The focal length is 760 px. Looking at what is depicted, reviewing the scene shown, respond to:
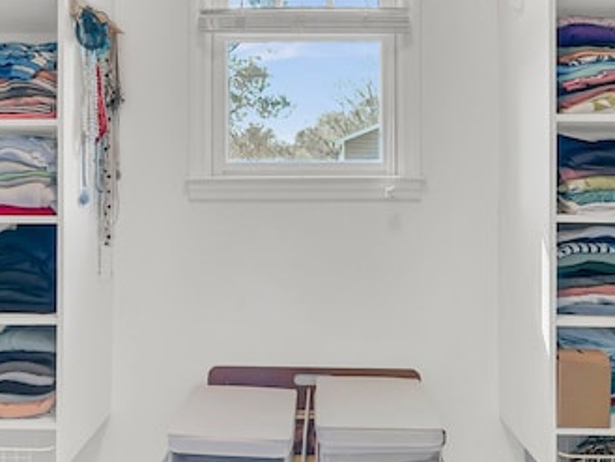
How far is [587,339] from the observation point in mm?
2206

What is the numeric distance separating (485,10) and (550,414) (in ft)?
4.02

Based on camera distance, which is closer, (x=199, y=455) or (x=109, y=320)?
(x=199, y=455)

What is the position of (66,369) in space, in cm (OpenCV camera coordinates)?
(-64, 37, 200)

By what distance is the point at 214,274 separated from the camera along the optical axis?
2414 mm

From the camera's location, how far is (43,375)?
2.09 metres

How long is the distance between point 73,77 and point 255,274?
0.83 metres

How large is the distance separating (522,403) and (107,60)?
157cm

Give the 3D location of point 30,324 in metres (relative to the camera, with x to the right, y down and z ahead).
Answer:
(-0.78, 0.26, 2.10)

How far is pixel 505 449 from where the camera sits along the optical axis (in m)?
2.45

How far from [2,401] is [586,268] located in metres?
1.64

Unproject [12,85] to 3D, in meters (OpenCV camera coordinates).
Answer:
(-0.82, -0.41, 2.06)

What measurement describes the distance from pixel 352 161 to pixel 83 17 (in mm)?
947

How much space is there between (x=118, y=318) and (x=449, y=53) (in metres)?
1.34

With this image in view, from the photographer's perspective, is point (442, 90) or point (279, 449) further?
point (442, 90)

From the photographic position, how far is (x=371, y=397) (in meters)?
2.14

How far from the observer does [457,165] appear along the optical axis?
95.0 inches

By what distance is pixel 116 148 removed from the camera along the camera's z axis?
93.2 inches

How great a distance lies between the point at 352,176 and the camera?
2.41 meters

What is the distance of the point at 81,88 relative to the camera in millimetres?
2071
